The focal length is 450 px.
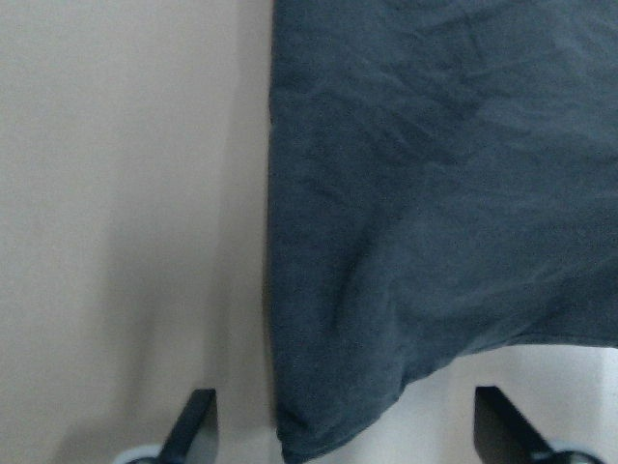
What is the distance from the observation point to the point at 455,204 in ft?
0.75

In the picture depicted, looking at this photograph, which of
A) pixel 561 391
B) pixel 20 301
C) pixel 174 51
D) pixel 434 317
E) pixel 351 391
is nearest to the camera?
pixel 20 301

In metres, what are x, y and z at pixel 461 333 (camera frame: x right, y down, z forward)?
(0.075, 0.049, 0.223)

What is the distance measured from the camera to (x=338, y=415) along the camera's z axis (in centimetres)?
18.5

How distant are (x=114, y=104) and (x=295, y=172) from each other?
0.242 feet

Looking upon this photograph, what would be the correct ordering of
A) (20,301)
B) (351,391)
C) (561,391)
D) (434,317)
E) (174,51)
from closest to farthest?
(20,301)
(174,51)
(351,391)
(434,317)
(561,391)

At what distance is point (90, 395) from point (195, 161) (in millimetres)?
89

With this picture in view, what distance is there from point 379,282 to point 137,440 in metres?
0.11

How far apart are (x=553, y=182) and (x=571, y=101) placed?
0.06 metres

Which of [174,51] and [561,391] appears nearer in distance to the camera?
[174,51]

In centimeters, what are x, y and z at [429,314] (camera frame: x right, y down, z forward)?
(5.7, 3.9, 21.6)

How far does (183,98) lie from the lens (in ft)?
0.55

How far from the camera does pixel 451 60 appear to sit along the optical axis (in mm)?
237

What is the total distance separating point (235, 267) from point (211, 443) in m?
0.07

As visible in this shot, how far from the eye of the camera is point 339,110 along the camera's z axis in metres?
0.20

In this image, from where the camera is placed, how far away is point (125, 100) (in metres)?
0.16

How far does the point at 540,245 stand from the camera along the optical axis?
0.829 ft

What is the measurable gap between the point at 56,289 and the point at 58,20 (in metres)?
0.09

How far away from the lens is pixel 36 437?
0.464 ft

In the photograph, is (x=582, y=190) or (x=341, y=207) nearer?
(x=341, y=207)

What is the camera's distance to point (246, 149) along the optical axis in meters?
0.18

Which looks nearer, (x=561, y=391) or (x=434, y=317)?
(x=434, y=317)

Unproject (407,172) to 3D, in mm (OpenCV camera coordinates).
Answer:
(47, -30, 219)
